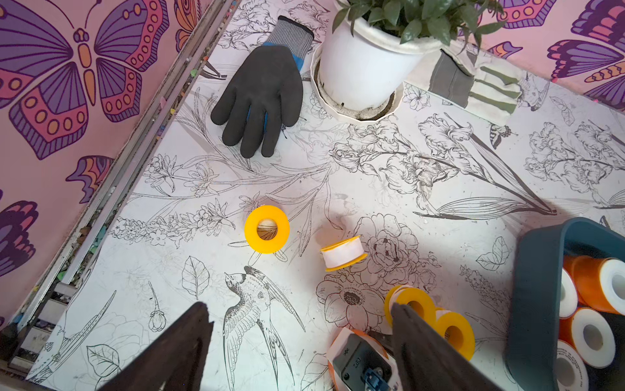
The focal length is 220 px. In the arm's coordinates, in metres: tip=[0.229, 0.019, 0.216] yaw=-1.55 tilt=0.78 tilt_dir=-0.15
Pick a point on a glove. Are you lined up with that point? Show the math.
Glove: at (260, 98)
Going straight down, the gripper lands at: (277, 280)
Error right in the picture: about -0.033 m
Error up in the picture: about 0.243 m
Picture right, in the arm's axes = (cos(yaw), sin(yaw)) = (cos(-1.55), sin(-1.55)) = (0.021, -1.000)
Picture up, in the arm's axes = (-sin(yaw), cos(yaw)) = (1.000, 0.021)
Move = error right * picture right + error up * picture up = -0.033 * (0.021, -1.000) + 0.243 * (1.000, 0.021) = (0.242, 0.038) m
New position = tip + move = (0.229, 0.019) + (0.242, 0.038) = (0.471, 0.057) m
Length of the move = sqrt(0.242^2 + 0.038^2) = 0.245 m
Lined up (within 0.02 m)? 0.245 >= 0.02, so no
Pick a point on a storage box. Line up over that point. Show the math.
Storage box: at (534, 287)
Going straight down, the gripper lands at: (277, 280)
Error right in the picture: about 0.353 m
Error up in the picture: about -0.012 m
Picture right, in the arm's axes = (cos(yaw), sin(yaw)) = (cos(-1.55), sin(-1.55)) = (0.021, -1.000)
Picture up, in the arm's axes = (-sin(yaw), cos(yaw)) = (1.000, 0.021)
Move = error right * picture right + error up * picture up = 0.353 * (0.021, -1.000) + (-0.012) * (1.000, 0.021) = (-0.005, -0.353) m
New position = tip + move = (0.229, 0.019) + (-0.005, -0.353) = (0.224, -0.334) m
Length of the move = sqrt((-0.005)^2 + (-0.353)^2) = 0.353 m
Already lined up (within 0.02 m)? 0.353 >= 0.02, so no
